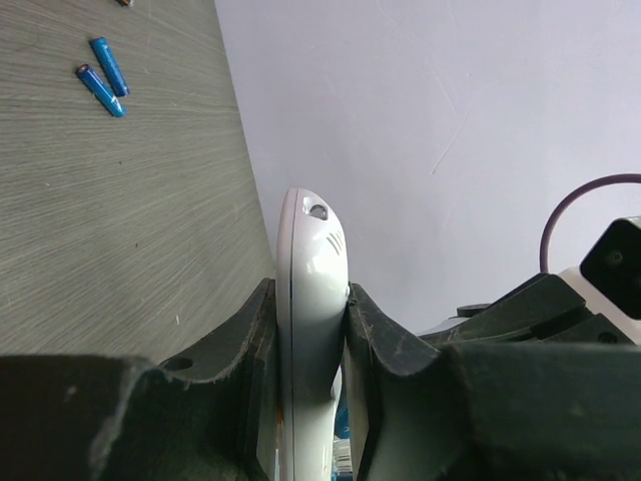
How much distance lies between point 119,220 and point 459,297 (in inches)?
24.41

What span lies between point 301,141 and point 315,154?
0.032m

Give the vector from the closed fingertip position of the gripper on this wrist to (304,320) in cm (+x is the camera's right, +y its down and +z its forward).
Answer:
(-0.1, 0.2, -4.6)

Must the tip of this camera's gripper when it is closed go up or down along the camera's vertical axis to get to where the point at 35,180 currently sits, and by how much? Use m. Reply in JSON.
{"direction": "up", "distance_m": 0.054}

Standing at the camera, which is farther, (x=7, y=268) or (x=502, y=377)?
(x=7, y=268)

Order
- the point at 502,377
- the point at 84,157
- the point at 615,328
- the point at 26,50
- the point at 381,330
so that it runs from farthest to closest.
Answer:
the point at 84,157
the point at 26,50
the point at 615,328
the point at 381,330
the point at 502,377

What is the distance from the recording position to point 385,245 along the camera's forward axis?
2.364 feet

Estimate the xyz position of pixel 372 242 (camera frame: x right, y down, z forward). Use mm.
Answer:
(92, -1, 720)

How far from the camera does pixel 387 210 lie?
27.64 inches

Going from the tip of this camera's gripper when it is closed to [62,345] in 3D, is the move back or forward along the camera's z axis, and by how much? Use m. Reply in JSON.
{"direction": "forward", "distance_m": 0.075}

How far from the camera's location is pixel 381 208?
70.2 cm

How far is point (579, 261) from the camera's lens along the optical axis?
2.319 feet

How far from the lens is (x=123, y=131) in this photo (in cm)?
31.5

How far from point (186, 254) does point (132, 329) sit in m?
0.113

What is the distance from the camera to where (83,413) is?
3.0cm

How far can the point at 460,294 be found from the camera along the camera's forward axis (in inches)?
29.08

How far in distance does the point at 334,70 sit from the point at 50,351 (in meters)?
0.570

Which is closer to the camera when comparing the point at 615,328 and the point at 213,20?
the point at 615,328

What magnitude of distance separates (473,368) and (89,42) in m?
0.352

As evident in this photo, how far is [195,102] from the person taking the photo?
1.541 feet

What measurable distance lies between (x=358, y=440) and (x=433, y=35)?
665mm

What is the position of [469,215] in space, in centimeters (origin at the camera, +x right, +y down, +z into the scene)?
(26.2, -4.7, 69.6)

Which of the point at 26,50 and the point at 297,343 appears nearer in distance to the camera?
the point at 297,343

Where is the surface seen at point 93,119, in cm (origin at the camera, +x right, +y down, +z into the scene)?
(-16.4, -8.8, 28.0)

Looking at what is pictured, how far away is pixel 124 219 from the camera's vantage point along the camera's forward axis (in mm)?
299

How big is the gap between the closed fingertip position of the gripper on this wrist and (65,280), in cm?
17.2

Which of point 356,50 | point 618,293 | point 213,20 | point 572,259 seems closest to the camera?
point 618,293
